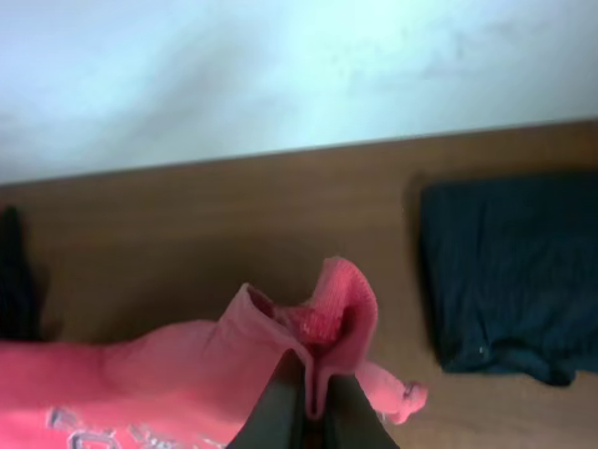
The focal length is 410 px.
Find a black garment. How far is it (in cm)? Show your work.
Location: (566, 281)
Edges: (558, 174), (575, 370)
Apparent size = √((575 − 558)² + (370 − 174)²) = 197 px
Real size ≈ 24.6 cm
Distance = focal length × real size ÷ apparent size = 410 × 24.6 ÷ 197 = 51.2 cm
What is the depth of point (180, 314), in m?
0.611
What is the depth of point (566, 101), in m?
0.576
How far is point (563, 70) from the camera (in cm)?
52.5
